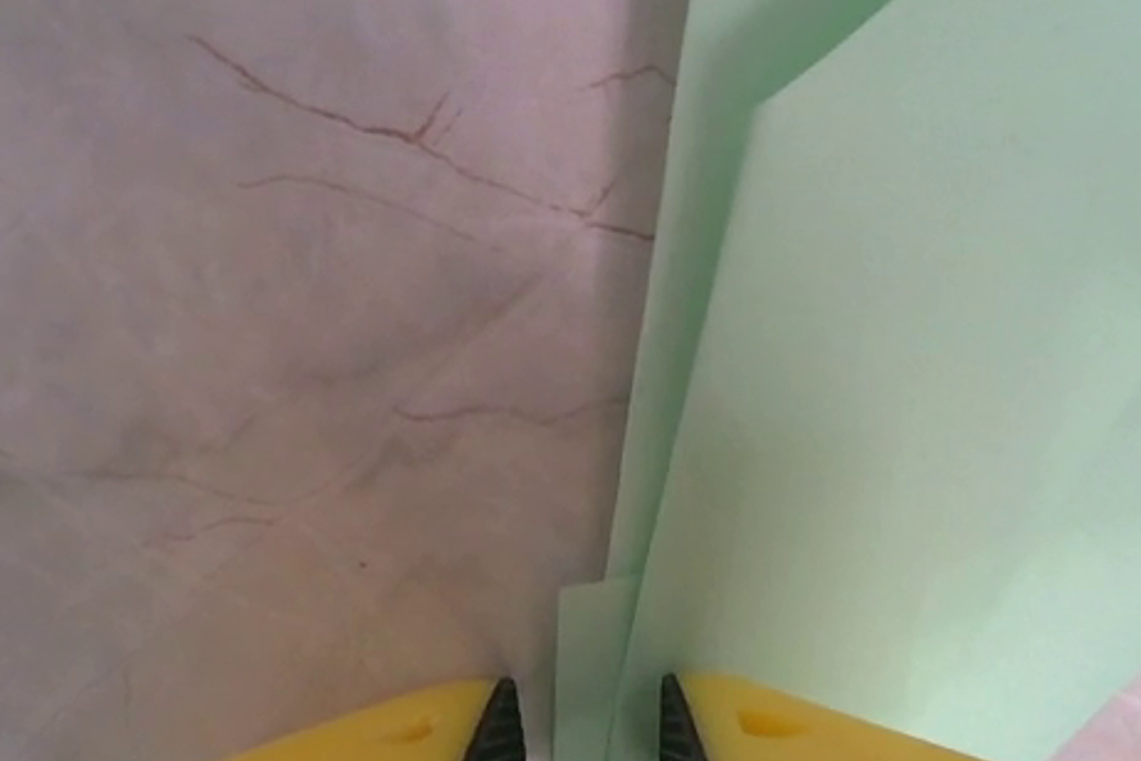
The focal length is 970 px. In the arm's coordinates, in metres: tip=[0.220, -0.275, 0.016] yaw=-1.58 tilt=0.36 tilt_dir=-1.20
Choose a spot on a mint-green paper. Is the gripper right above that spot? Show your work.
Mint-green paper: at (1043, 339)
Where the gripper would land: (579, 714)
Gap right in the image: about 0.046 m
Gap up in the image: about 0.034 m
Image right, in the arm's axes = (cos(yaw), sin(yaw)) = (cos(-1.58), sin(-1.58)) = (-0.009, -1.000)
Image up, in the arm's axes = (-sin(yaw), cos(yaw)) = (1.000, -0.009)
Move = gap right * image right + gap up * image up = 0.046 * (-0.009, -1.000) + 0.034 * (1.000, -0.009) = (0.034, -0.046) m
Target = tip + move = (0.220, -0.275) + (0.034, -0.046) = (0.254, -0.321) m
Distance to move = sqrt(0.034^2 + (-0.046)^2) = 0.057 m
Lined up (within 0.02 m)? 0.057 >= 0.02, so no
